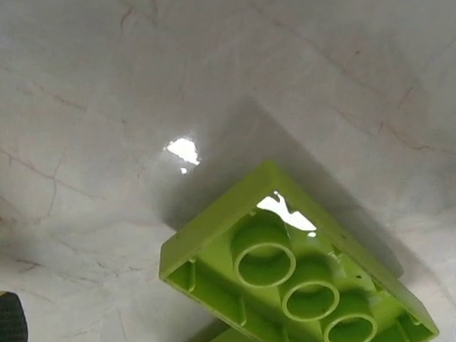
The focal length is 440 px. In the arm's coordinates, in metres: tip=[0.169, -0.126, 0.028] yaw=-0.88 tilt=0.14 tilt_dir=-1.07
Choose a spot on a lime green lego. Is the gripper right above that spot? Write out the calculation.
Lime green lego: pixel (262, 257)
Where the gripper would land: (236, 288)
Offset right in the image: about 0.005 m
Offset up in the image: about 0.009 m
Image right, in the arm's axes = (cos(yaw), sin(yaw)) = (cos(-0.88), sin(-0.88)) = (0.637, -0.771)
Image up, in the arm's axes = (-sin(yaw), cos(yaw)) = (0.771, 0.637)
Move = offset right * image right + offset up * image up = 0.005 * (0.637, -0.771) + 0.009 * (0.771, 0.637) = (0.010, 0.002) m
Goal = tip + move = (0.169, -0.126) + (0.010, 0.002) = (0.179, -0.124) m
Distance to move = sqrt(0.010^2 + 0.002^2) = 0.010 m
Lined up (within 0.02 m)? 0.010 < 0.02, so yes
